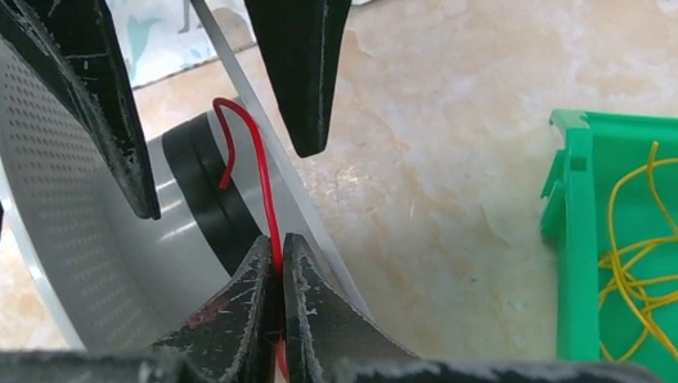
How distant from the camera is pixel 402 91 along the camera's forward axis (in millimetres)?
355

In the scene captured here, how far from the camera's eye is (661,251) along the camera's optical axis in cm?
29.1

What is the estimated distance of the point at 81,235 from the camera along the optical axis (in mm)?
155

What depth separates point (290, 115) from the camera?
16.5cm

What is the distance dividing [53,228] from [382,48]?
0.272 metres

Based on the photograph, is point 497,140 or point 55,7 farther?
point 497,140

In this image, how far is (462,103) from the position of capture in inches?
13.61

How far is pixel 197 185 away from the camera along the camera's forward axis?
18.5 cm

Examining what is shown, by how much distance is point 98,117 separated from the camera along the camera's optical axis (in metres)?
0.119

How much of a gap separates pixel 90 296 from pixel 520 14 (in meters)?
0.322

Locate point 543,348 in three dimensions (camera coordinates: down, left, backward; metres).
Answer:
(0.078, -0.101, -0.285)

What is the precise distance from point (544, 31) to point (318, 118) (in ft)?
0.835

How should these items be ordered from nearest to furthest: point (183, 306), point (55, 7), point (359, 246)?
point (55, 7), point (183, 306), point (359, 246)

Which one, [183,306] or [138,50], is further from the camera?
[138,50]

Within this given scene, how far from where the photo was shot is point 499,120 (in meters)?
0.338

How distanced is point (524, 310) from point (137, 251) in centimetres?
20.1

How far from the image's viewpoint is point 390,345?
79 mm

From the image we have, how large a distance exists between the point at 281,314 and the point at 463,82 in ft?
0.898

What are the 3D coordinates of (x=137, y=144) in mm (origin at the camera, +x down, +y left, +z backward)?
(-11, 48, -130)

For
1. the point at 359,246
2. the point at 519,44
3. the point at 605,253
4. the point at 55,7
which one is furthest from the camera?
the point at 519,44

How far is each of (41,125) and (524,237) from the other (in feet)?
0.800

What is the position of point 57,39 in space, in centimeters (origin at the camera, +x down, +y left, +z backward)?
(-3.0, 5.5, -10.4)

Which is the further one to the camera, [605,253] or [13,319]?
[13,319]
